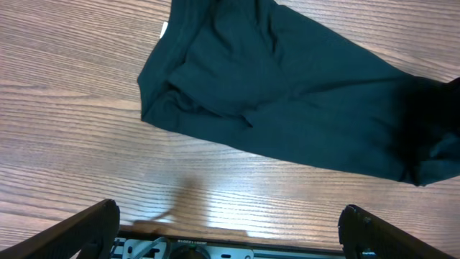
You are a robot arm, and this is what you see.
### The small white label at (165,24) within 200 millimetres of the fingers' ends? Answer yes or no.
no

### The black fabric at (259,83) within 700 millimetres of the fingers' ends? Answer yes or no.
yes

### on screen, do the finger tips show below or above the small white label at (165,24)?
below

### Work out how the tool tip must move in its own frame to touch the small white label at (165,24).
left: 99 millimetres; up: 61 millimetres; forward: 314 millimetres

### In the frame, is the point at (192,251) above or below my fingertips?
below

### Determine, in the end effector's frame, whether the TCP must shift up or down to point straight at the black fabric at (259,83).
down

